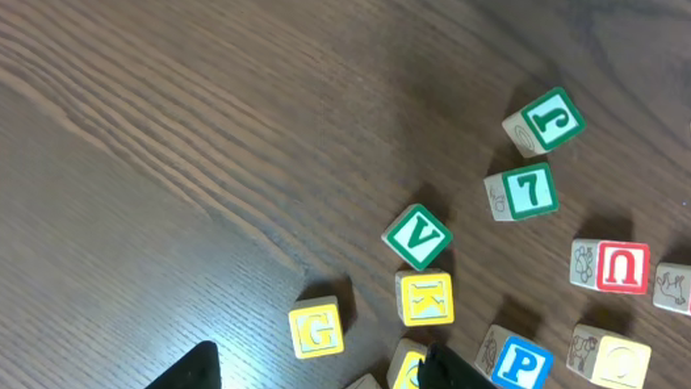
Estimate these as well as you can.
Q: To correct an aim that landed on the yellow cube at pixel (423, 287) when the yellow-topped end cube at pixel (315, 314) was the target, which way in the image should it move, right or left?
A: Left
Q: If this photo were flipped vertically, top to bottom, would the yellow-topped end cube at pixel (315, 314) be on the right or left side of the yellow cube at pixel (423, 287)?
A: Left
